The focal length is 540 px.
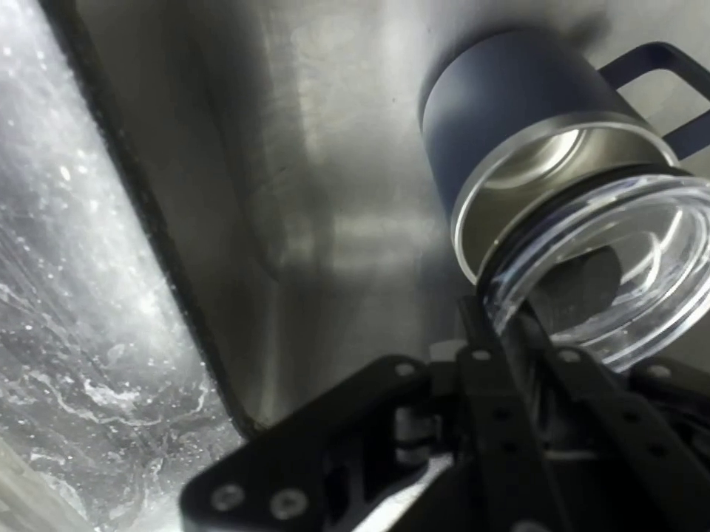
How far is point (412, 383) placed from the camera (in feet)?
0.374

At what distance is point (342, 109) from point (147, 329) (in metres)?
0.152

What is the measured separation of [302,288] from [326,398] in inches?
7.83

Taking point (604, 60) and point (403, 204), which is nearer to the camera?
point (604, 60)

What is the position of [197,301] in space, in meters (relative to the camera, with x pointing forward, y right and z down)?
(0.181, -0.051, 0.012)

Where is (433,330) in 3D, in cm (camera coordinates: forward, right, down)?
(30.5, 4.5, 3.7)

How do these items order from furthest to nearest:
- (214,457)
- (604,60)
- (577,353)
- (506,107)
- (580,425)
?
(604,60), (214,457), (506,107), (577,353), (580,425)

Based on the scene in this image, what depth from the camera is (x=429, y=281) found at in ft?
1.083

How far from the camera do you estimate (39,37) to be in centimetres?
11.4

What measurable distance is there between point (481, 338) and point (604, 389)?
0.037 m

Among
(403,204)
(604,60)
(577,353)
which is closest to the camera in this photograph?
(577,353)

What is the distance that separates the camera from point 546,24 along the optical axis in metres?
0.251

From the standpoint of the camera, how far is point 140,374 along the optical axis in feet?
0.624

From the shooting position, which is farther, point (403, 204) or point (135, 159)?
point (403, 204)

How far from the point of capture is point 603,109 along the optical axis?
0.633ft

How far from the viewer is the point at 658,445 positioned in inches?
3.36

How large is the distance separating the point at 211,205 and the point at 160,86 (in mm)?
57

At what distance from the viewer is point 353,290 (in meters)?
0.320

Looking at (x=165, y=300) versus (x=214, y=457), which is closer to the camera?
(x=165, y=300)

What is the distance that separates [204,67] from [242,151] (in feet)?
0.150

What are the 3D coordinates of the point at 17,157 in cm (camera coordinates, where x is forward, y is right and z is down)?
(13.2, -7.7, -2.5)

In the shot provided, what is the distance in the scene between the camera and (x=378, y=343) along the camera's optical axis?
11.64 inches
